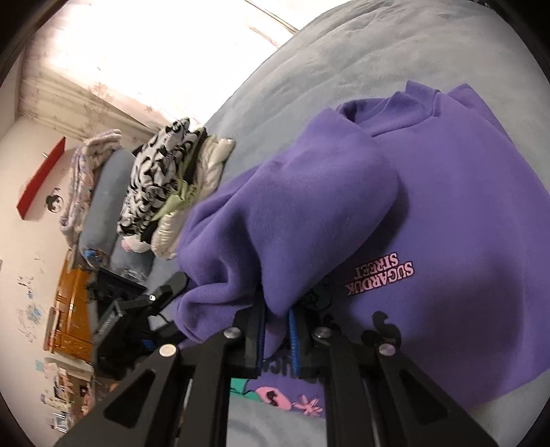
| range to the surface at (x=279, y=310) | 0.108 meters |
| viewer distance to the surface at (x=155, y=373) | 0.053 meters |
| est. distance the surface at (x=289, y=230) to the surface at (x=409, y=167) | 0.112 meters |
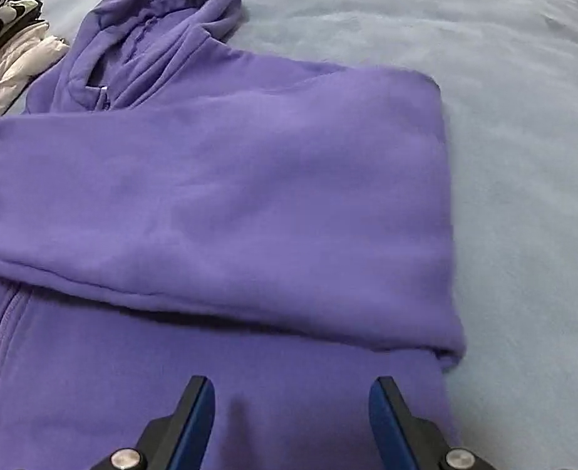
| range to the surface at (x=243, y=381) | 0.145 meters |
| viewer distance to the surface at (x=116, y=143) | 0.232 meters |
| est. distance the surface at (x=419, y=407) to the surface at (x=98, y=69) | 0.386 meters |
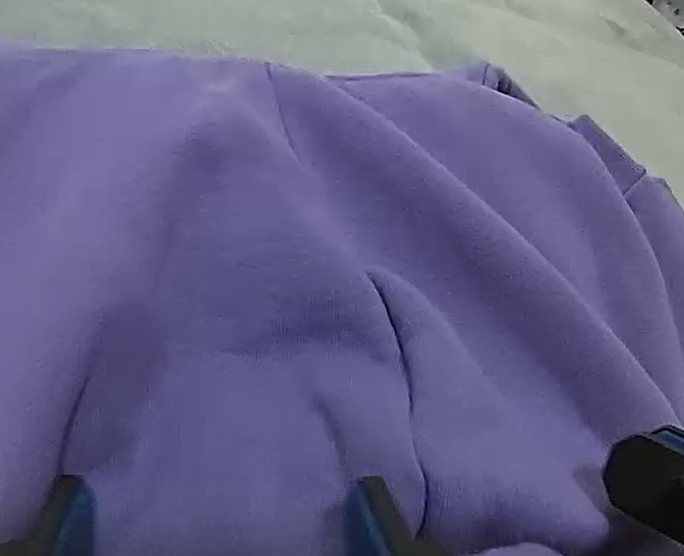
| range to the surface at (x=325, y=450) | 0.118 meters |
| viewer distance to the surface at (x=334, y=453) | 0.118 meters |
| est. distance the surface at (x=325, y=450) to the surface at (x=334, y=453) | 0.002 meters |
